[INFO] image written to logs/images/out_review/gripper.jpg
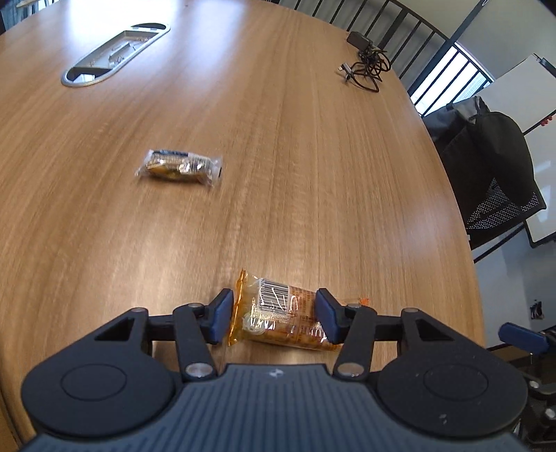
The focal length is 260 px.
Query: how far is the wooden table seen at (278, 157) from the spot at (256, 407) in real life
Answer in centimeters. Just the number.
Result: 23.7
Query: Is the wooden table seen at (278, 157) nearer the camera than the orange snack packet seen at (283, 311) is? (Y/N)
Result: N
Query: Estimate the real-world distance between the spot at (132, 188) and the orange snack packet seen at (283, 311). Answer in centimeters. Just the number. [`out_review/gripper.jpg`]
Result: 15.1
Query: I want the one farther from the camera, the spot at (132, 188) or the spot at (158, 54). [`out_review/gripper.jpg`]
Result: spot at (158, 54)
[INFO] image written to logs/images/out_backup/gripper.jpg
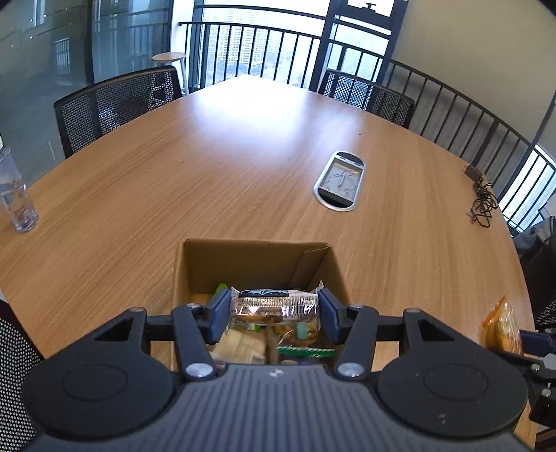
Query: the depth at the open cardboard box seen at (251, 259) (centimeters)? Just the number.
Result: 27.0
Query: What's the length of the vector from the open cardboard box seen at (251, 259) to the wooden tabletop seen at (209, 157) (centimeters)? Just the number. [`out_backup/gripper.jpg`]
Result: 34.1
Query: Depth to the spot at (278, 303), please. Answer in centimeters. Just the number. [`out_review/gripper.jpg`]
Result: 15.3
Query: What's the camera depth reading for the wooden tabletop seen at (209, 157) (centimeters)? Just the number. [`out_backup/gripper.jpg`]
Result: 52.8
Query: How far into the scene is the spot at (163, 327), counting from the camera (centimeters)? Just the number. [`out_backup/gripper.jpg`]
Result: 9.5
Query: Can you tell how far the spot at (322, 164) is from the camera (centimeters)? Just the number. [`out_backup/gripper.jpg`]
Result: 58.4
